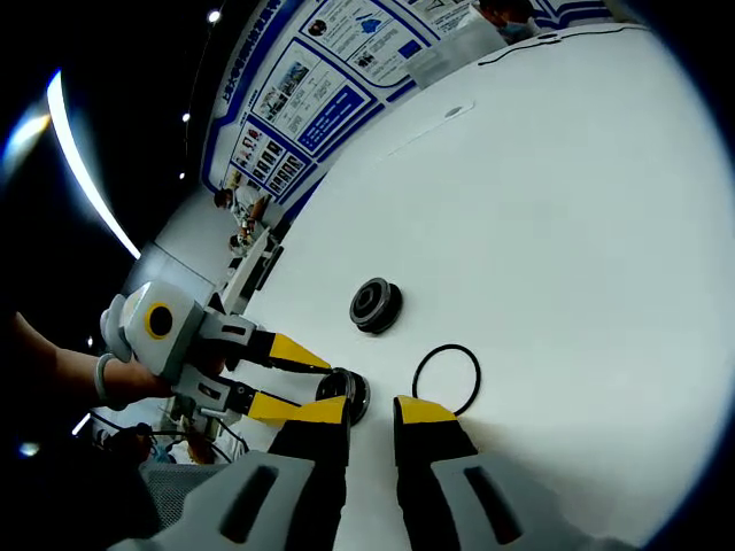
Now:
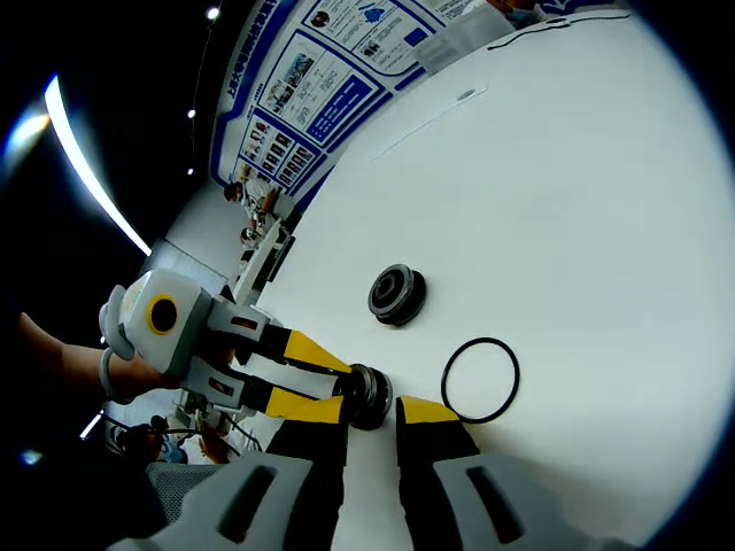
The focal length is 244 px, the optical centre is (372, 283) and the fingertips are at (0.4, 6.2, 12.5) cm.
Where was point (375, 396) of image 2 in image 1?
[354, 398]
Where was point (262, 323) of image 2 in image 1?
[250, 329]
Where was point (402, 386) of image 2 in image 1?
[379, 388]
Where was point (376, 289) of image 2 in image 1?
[356, 301]
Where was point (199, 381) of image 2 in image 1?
[189, 387]
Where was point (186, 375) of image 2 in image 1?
[177, 381]
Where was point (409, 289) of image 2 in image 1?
[386, 301]
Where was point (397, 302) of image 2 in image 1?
[375, 312]
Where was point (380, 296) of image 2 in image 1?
[360, 307]
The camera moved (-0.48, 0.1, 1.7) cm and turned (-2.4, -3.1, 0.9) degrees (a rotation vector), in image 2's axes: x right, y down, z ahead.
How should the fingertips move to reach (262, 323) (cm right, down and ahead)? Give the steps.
Same point in image 1: (250, 329)
Lens distortion: small
Without the rotation = (250, 329) rotated by (2.4, 3.1, -0.9) degrees = (267, 319)
Shift in x = 267 − 262 = 5 px, too small to triangulate
Estimated depth ≈ 16.1 cm
Right of the camera ≈ -7.9 cm
Down from the camera ≈ 2.8 cm
Offset = (right, down, depth) − fingertips = (-7.9, 2.8, 16.1) − (0.4, 6.2, 12.5) = (-8.3, -3.4, 3.6) cm
Between the fingers? no
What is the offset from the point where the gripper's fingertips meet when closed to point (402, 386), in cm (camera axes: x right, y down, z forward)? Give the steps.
Same point in image 1: (379, 388)
Lens distortion: small
Without the rotation = (379, 388) rotated by (2.4, 3.1, -0.9) degrees = (394, 376)
Shift in y = 376 − 386 = -10 px
Pixels from centre = 376 − 283 = 93 px
Depth = (focal length × move down − pixels from centre × move ahead) ÷ shift = (244 × 0.1 − 93 × 1.7) ÷ (-10) = (24.4 − 158.1) ÷ (-10) = -133.7 ÷ (-10) = 13.4 cm
Right of the camera ≈ 1.8 cm
Down from the camera ≈ 6.0 cm
Offset = (right, down, depth) − fingertips = (1.8, 6.0, 13.4) − (0.4, 6.2, 12.5) = (1.4, -0.2, 0.9) cm
Between the fingers? maybe
